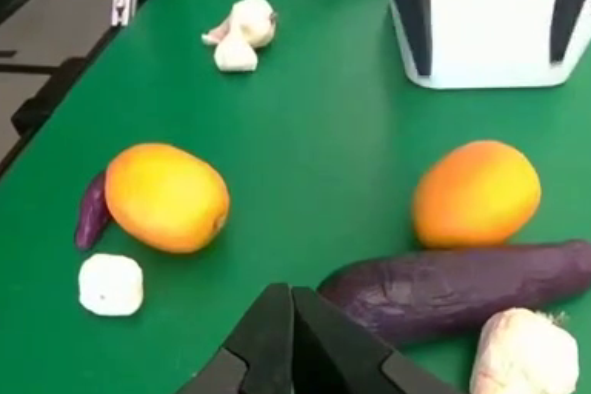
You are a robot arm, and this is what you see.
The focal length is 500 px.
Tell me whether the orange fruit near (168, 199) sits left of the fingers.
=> Yes
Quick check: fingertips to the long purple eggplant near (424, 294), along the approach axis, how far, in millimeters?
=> About 102mm
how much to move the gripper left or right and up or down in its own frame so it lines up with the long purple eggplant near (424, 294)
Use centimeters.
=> 7cm right, 6cm down
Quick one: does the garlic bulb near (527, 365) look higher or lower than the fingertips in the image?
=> Lower
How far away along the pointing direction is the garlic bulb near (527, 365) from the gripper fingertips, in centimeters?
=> About 7cm
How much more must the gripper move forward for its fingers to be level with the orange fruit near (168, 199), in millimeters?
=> About 158mm
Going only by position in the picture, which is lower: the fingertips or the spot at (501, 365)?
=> The spot at (501, 365)
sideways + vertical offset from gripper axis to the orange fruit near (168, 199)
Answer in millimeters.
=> 52mm left, 29mm down
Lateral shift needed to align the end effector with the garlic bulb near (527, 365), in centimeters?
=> 10cm right
